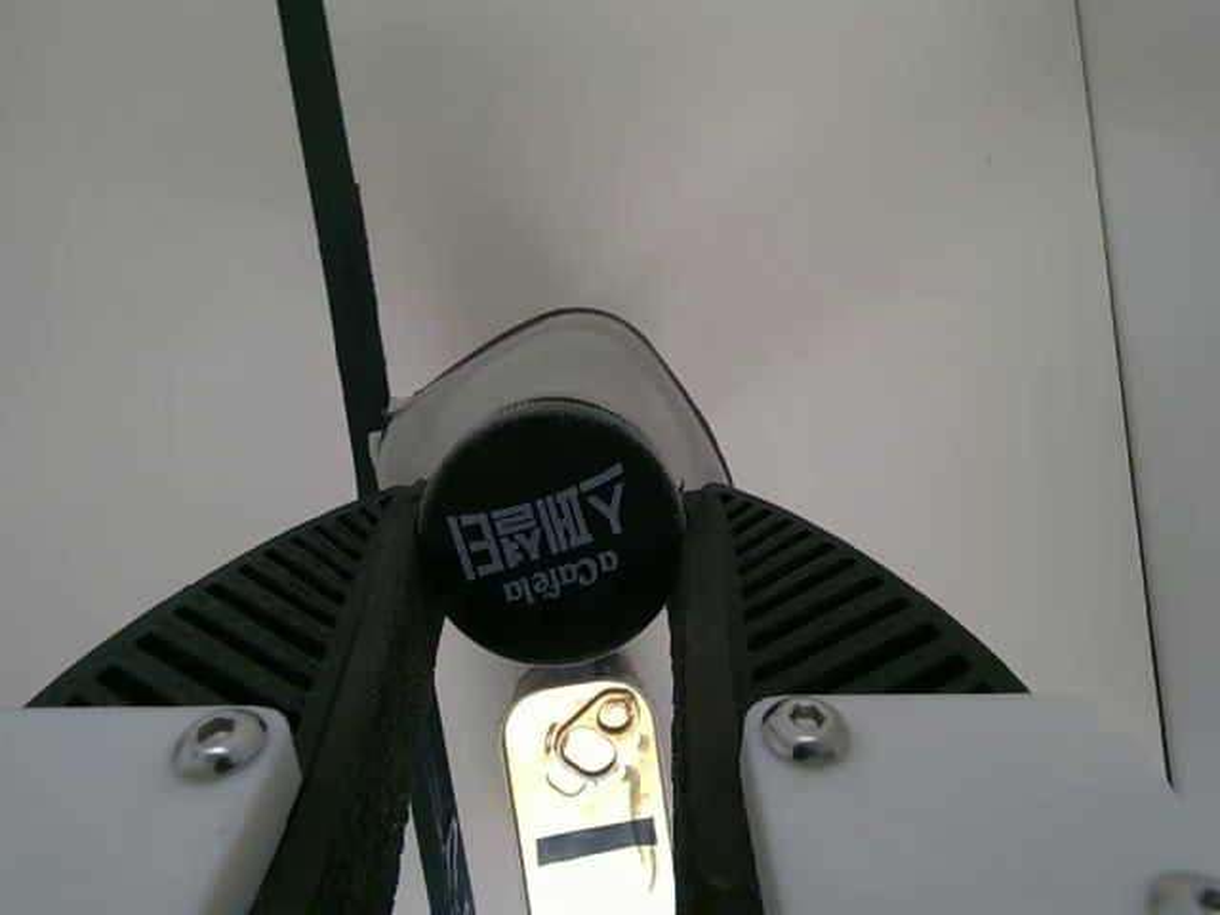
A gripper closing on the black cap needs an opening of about 3.7 centimetres.
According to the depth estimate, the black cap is 10.9 centimetres from the camera.
